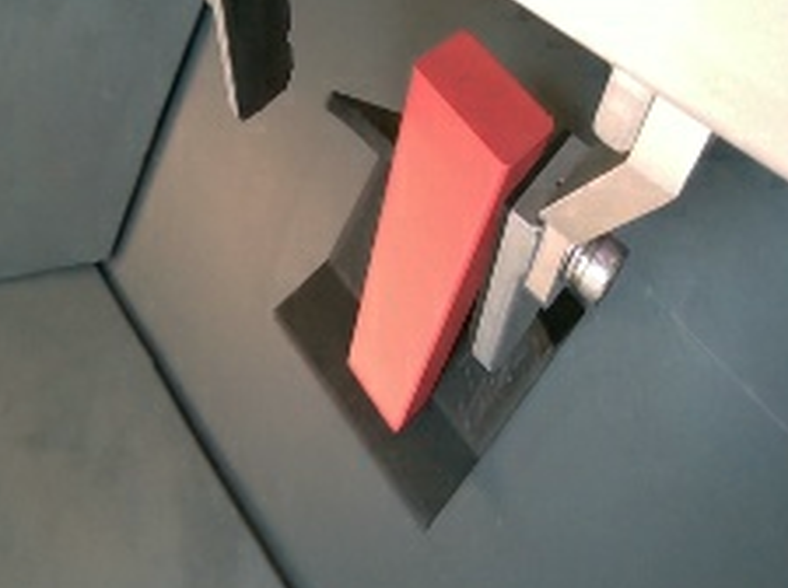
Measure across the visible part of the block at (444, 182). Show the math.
True size ≈ 14.7 cm
Endpoints: (357, 373), (499, 64)
Size in pixels = √((499 - 357)² + (373 - 64)²) = 340 px
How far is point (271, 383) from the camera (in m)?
0.361
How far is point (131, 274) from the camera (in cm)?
42.7
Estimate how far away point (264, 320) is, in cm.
36.0
